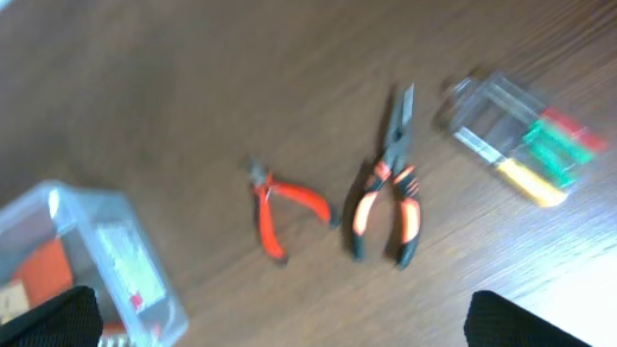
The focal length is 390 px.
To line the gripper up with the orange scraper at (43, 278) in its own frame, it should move 270 millimetres to the left and 220 millimetres down.
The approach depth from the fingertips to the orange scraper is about 261 millimetres.
